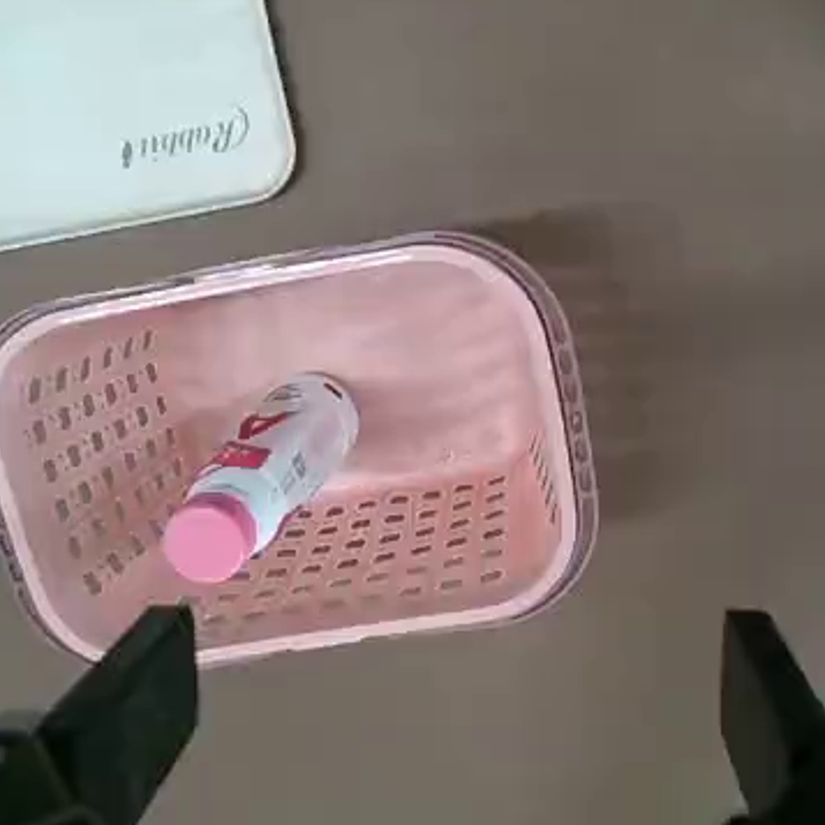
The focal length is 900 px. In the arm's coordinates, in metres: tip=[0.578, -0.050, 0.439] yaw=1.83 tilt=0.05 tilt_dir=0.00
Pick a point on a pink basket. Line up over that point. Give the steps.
Pink basket: pixel (428, 377)
Where the gripper would land: (520, 290)
Gap right in the image ≈ -0.062 m
Gap up in the image ≈ -0.058 m
Image right, in the arm's axes = (cos(yaw), sin(yaw)) = (cos(1.83), sin(1.83)) = (-0.256, 0.967)
Image up, in the arm's axes = (-sin(yaw), cos(yaw)) = (-0.967, -0.256)
Move = gap right × image right + gap up × image up = -0.062 × (-0.256, 0.967) + (-0.058) × (-0.967, -0.256) = (0.072, -0.045) m
New position = tip + move = (0.578, -0.050) + (0.072, -0.045) = (0.650, -0.095) m
Length of the move = √(0.072² + (-0.045)²) = 0.085 m
Lined up before the move (within 0.02 m)? 0.085 ≥ 0.02, so no
